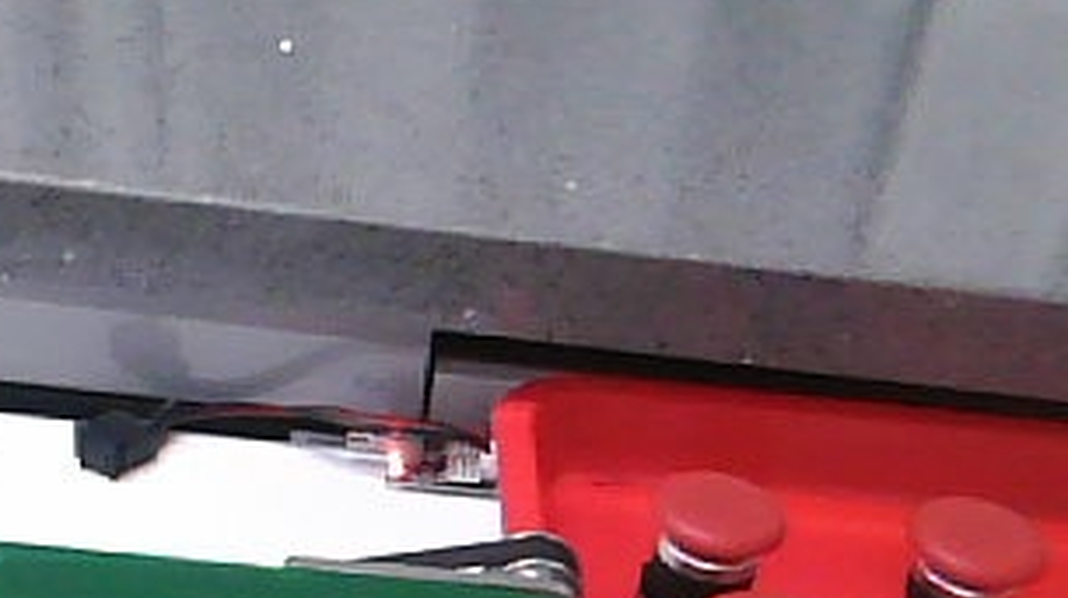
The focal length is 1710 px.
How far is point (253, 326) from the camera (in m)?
0.620
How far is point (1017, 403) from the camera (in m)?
0.623
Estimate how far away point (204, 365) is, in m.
0.630
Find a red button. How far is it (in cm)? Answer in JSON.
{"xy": [975, 547], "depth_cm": 47.6}
